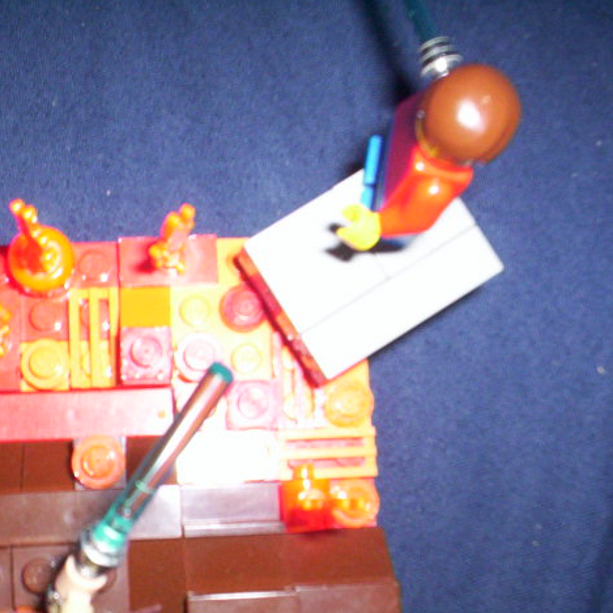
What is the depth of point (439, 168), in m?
0.153
